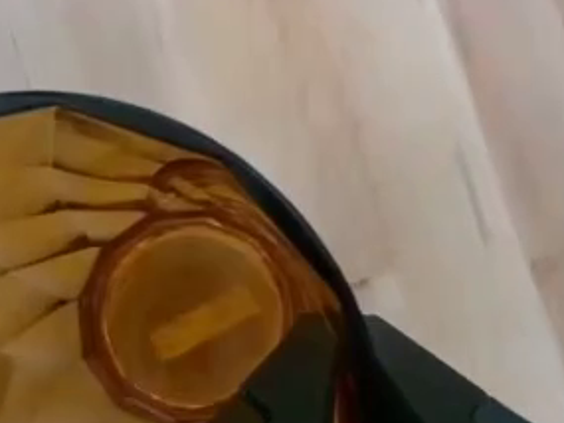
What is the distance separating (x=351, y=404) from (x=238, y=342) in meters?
0.034

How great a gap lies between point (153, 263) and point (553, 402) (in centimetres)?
16.3

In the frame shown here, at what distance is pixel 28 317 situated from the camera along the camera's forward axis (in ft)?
0.378

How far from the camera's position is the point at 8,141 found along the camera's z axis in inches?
4.09

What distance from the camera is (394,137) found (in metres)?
0.222

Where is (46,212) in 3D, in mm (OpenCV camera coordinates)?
(-41, 0, 112)

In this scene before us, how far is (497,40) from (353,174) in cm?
7.4

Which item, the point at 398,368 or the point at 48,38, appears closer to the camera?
the point at 398,368

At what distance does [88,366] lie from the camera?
11.9 cm

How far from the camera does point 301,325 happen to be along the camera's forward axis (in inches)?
3.89

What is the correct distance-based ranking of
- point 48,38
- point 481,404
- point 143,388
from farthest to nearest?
point 48,38 → point 143,388 → point 481,404

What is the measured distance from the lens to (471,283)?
219mm

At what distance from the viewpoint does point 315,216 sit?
21.5cm

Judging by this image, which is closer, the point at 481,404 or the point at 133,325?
the point at 481,404

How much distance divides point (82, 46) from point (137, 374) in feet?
0.428

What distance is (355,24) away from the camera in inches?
8.89

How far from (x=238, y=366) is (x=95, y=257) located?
0.033 metres

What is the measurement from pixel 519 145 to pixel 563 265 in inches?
1.79

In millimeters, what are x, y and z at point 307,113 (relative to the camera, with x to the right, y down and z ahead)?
(9, -33, 219)

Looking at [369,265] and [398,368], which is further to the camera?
[369,265]

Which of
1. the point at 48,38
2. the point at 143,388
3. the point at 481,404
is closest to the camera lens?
the point at 481,404

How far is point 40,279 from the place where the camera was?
11.6 centimetres

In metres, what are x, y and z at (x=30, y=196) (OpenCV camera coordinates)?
(-0.043, -0.002, 0.110)
